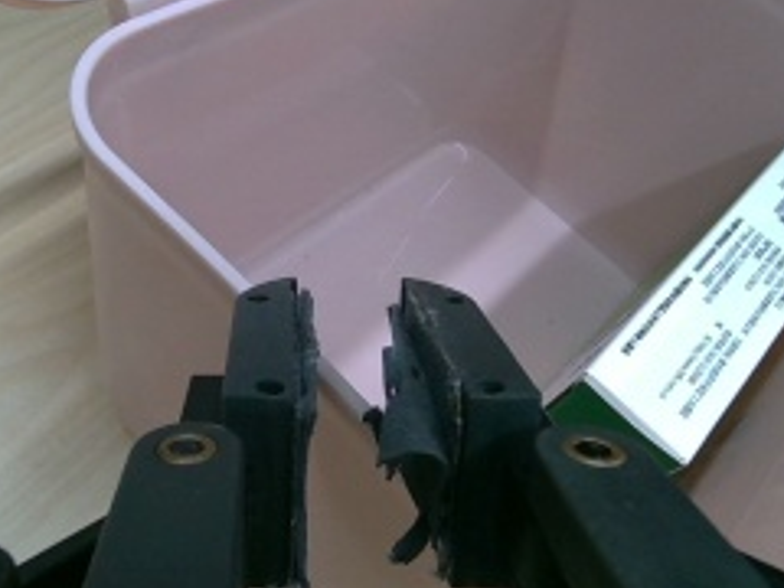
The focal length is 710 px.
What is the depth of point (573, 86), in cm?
27.6
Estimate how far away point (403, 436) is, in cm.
8.2
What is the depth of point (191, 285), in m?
0.110
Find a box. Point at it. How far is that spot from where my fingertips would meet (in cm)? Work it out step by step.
Where the fingertips would meet: at (350, 354), depth ≈ 11.4 cm
Box: at (654, 387), depth ≈ 15.9 cm
Ahead = object depth - fingertip depth = 15.9 - 11.4 = 4.5 cm
Right of the fingertips ≈ 7.3 cm
Down from the fingertips ≈ 1.1 cm
Total distance = sqrt(ahead^2 + right^2 + down^2) = sqrt(4.5^2 + 7.3^2 + 1.1^2) = 8.6 cm
